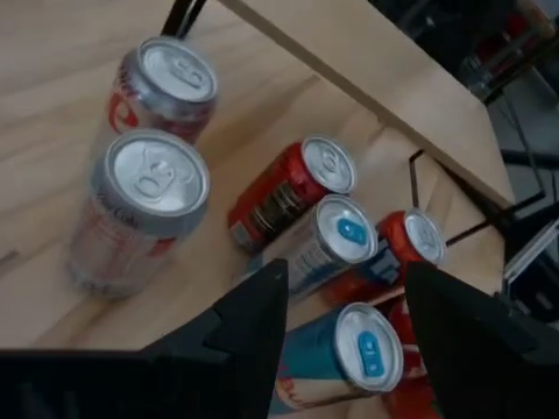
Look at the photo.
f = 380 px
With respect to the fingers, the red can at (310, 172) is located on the left.
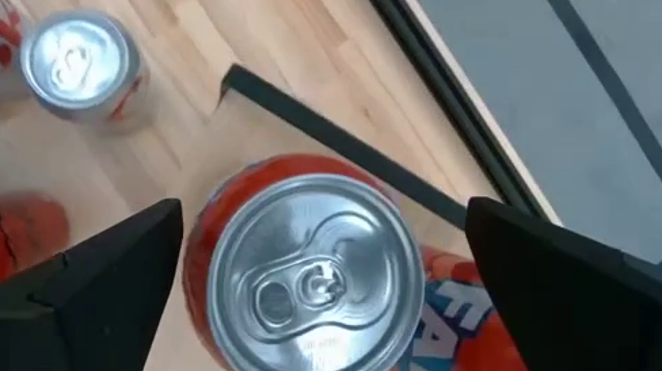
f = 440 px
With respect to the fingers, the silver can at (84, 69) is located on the left.
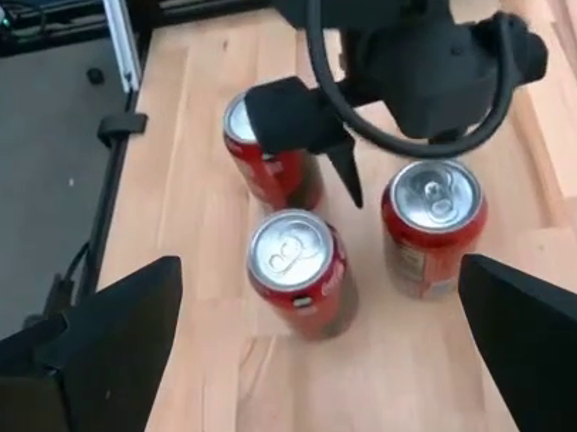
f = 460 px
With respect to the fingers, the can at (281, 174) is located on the left.
